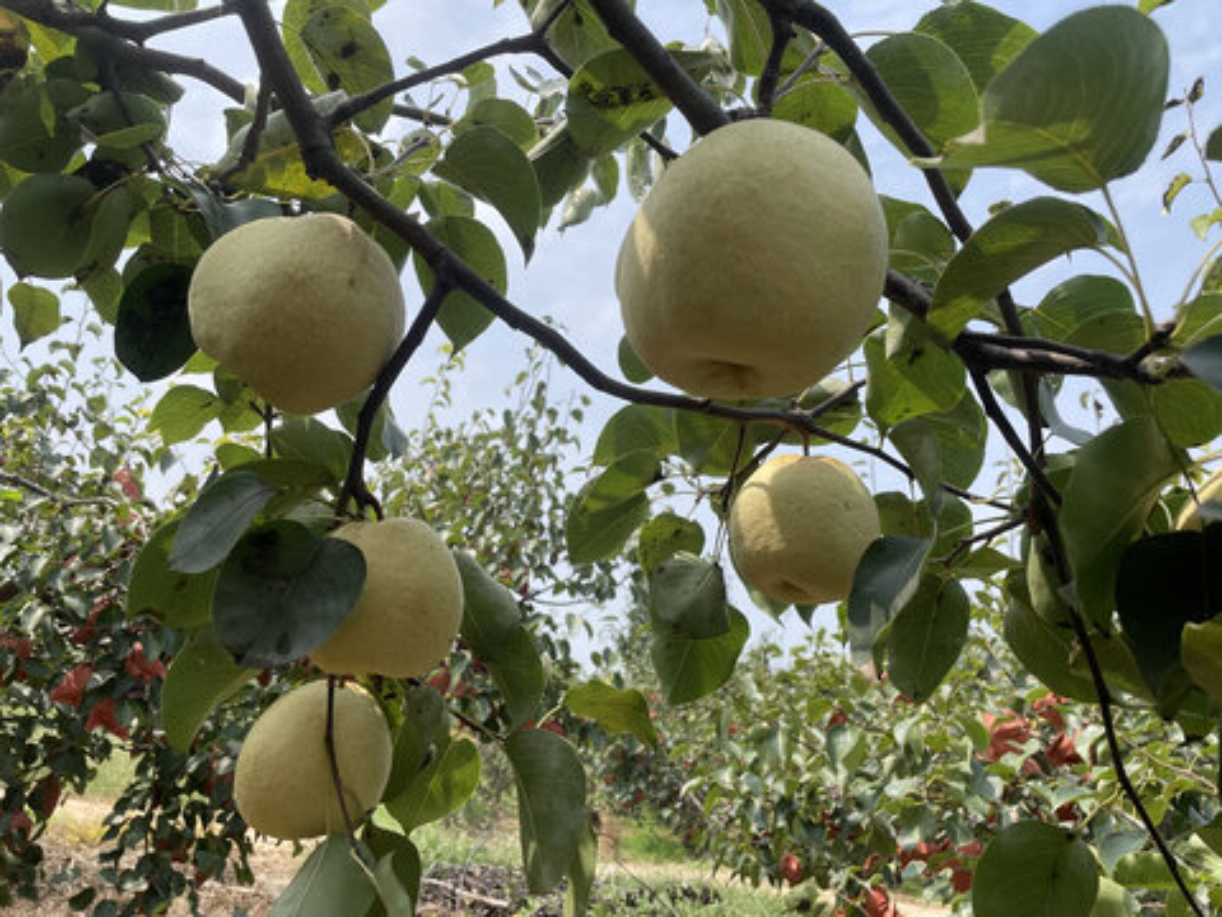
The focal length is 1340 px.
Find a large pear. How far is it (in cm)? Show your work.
Location: (752, 263)
Endpoints: (668, 380), (836, 143)
Apparent size = sqrt((836 - 668)^2 + (380 - 143)^2) = 291 px
Actual size: about 9.9 cm
Distance = focal length * actual size / apparent size = 1340 * 9.9 / 291 = 45.6 cm
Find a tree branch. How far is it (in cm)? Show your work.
Location: (380, 398)
Endpoints: (339, 513), (439, 281)
Apparent size = sqrt((439 - 339)^2 + (513 - 281)^2) = 253 px
Actual size: about 11.0 cm
Distance = focal length * actual size / apparent size = 1340 * 11.0 / 253 = 58.3 cm
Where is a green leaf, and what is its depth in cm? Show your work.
Location: (1111, 505)
Endpoints: (1083, 612), (1139, 419)
Apparent size = sqrt((1139 - 1083)^2 + (612 - 419)^2) = 201 px
Actual size: about 7.1 cm
Distance = focal length * actual size / apparent size = 1340 * 7.1 / 201 = 47.3 cm
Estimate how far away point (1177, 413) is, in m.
0.489
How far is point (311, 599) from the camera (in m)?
0.516
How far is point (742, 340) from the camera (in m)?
0.454
